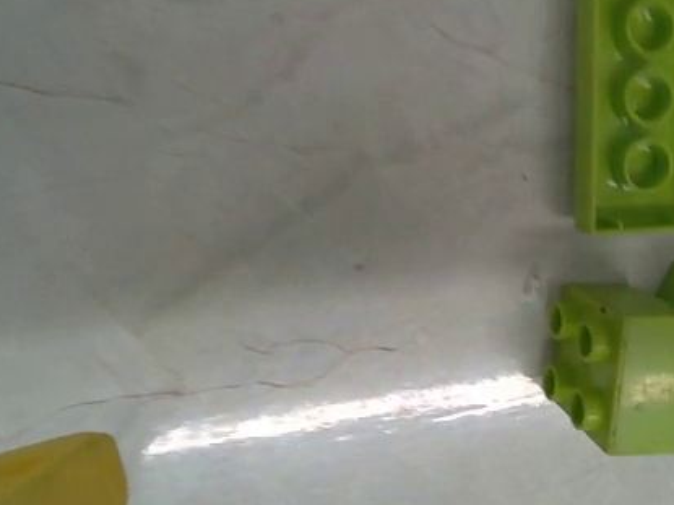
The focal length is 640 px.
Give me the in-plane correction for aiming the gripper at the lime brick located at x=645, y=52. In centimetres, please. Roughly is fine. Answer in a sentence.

Along its own axes, the gripper should go toward the lime brick located at x=645, y=52 by 5cm right and 4cm up.

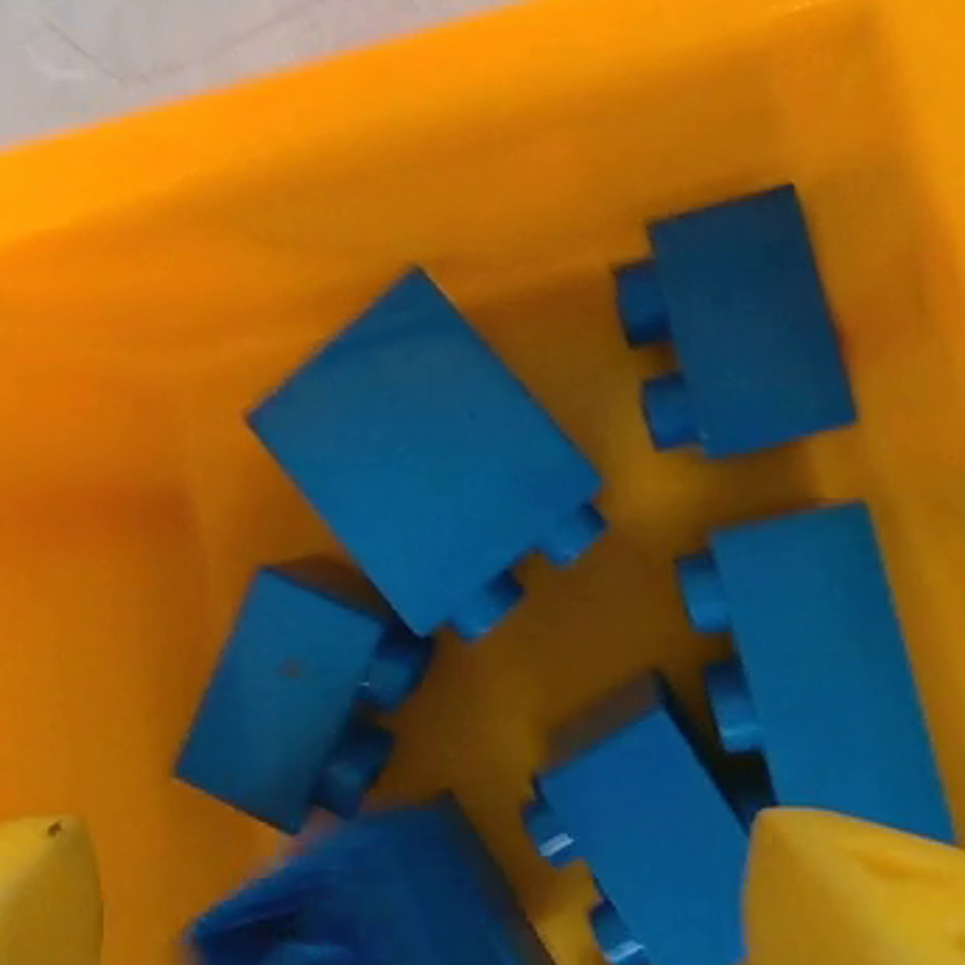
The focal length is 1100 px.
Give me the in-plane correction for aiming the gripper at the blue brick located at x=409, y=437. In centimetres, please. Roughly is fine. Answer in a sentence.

Along its own axes, the gripper should go toward the blue brick located at x=409, y=437 by 0cm left and 1cm up.

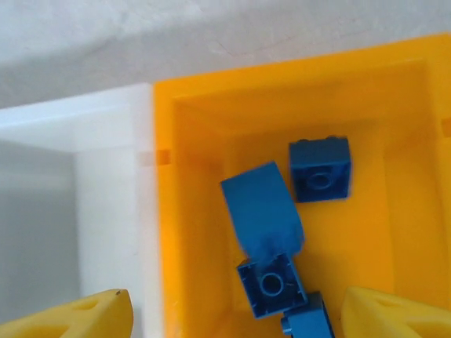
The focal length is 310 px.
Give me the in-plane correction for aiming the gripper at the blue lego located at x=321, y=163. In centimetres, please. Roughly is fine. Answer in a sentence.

Along its own axes, the gripper should go toward the blue lego located at x=321, y=163 by 4cm right and 1cm up.

